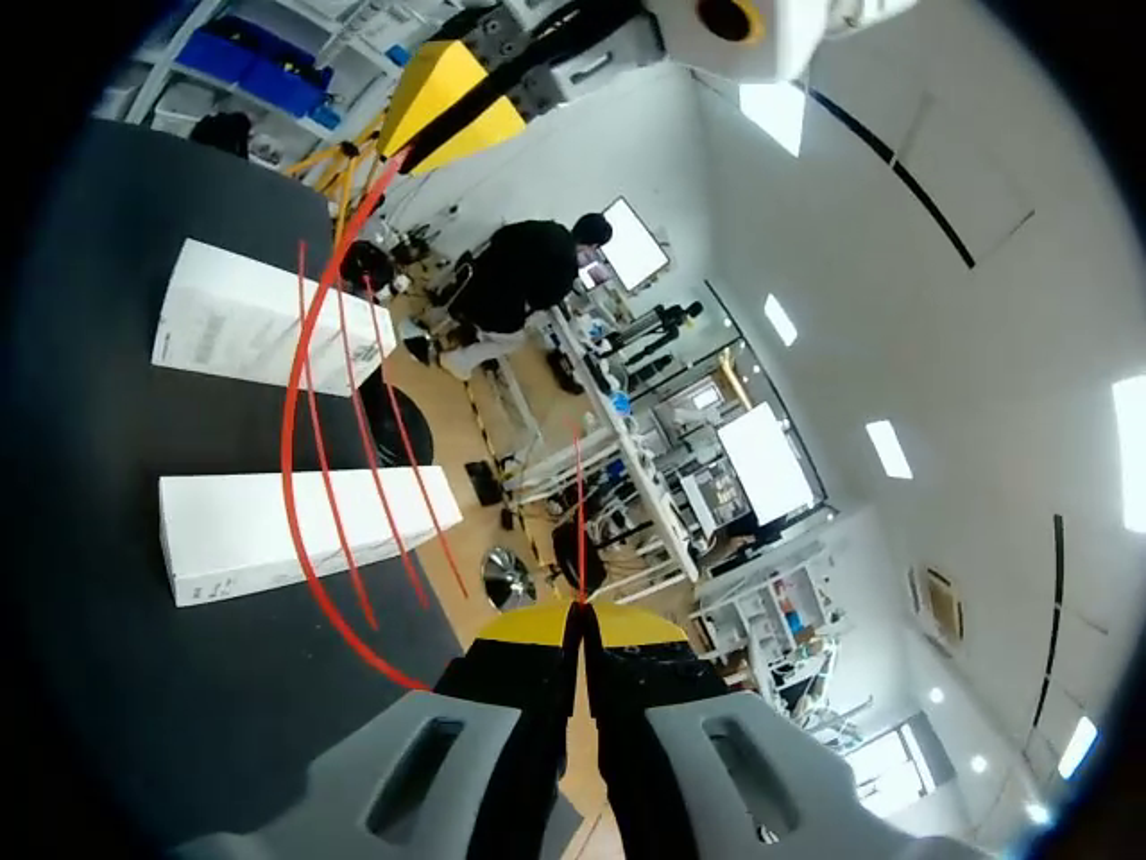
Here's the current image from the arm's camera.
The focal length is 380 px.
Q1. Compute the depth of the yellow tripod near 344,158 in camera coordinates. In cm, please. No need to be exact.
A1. 117 centimetres

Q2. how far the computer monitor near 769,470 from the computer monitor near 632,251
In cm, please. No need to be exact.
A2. 158 centimetres

